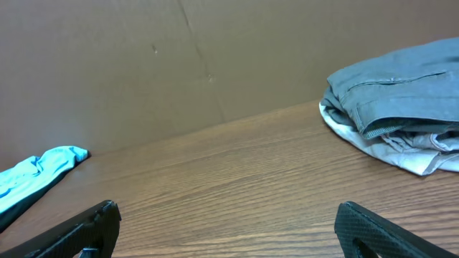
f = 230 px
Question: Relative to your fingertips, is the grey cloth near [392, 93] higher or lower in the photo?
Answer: higher

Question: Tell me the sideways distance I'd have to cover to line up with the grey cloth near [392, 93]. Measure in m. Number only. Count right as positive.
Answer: 0.228

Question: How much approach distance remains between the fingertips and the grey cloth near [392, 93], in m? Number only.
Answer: 0.241

